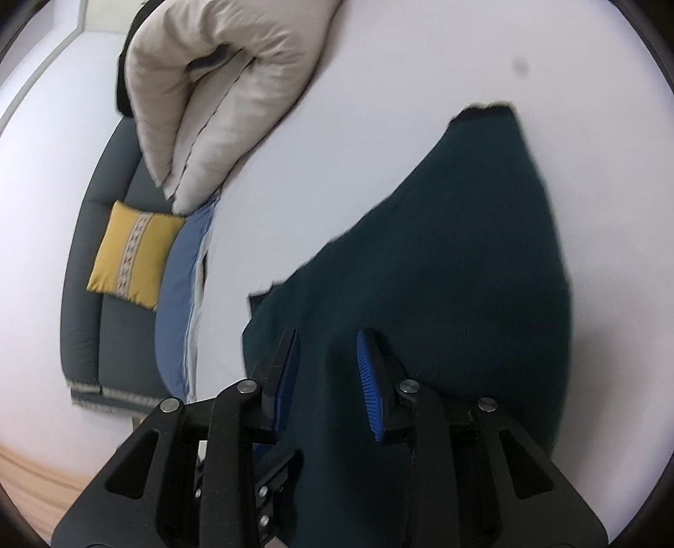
Please report the distance between the lens and the yellow cushion at (129, 256). (Unit: cm)
Answer:
91.8
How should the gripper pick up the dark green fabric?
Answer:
Pinch a fold or edge of it gently between the fingers and lift slowly so it doesn't snag or slip.
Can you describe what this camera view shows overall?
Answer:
A black gripper with blue finger pads is positioned over a piece of dark green fabric lying on a white surface. A thick, folded beige item sits near the top of the view. In the background there is a dark grey sofa with a yellow cushion and something blue on it.
distance camera the point at (380, 192)
(Unit: cm)
Answer:
15.7
Given the point at (123, 241) and the blue cloth at (182, 302), return the one closer to the camera.
Answer:
blue cloth at (182, 302)
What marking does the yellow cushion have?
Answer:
A pale patterned stripe
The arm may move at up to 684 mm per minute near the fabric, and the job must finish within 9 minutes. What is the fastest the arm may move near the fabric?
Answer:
The arm may move at up to 684 mm per minute near the fabric.
